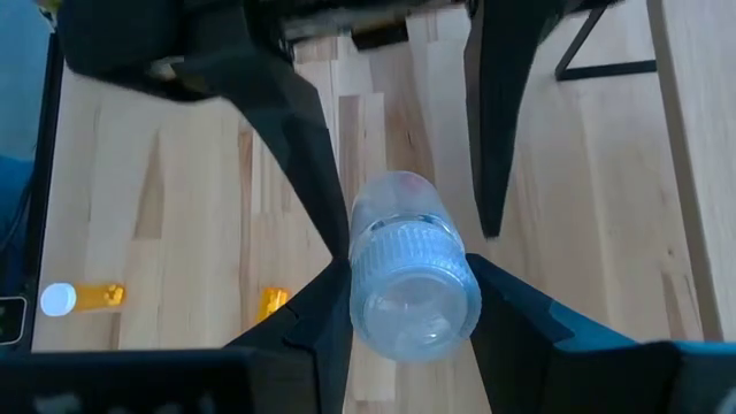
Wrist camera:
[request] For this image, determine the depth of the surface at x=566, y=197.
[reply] Approximately 31.8cm.
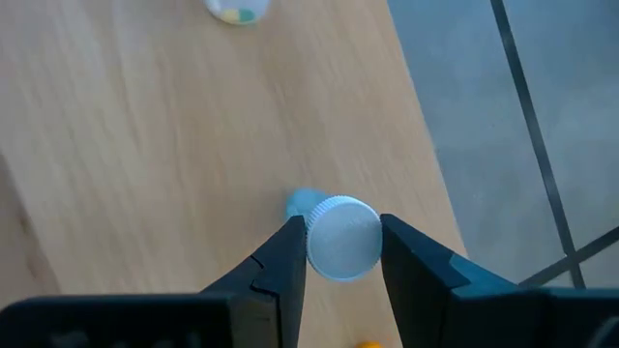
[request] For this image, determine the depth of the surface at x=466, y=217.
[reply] Approximately 131.3cm.
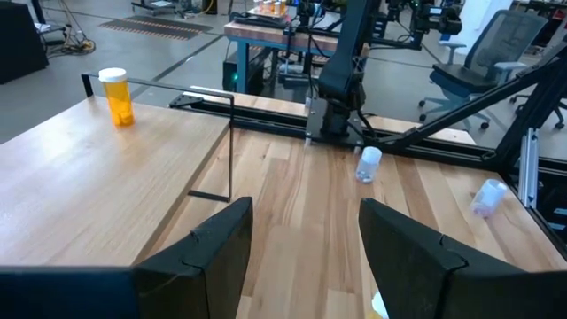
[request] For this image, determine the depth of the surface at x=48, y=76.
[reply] Approximately 268.3cm.
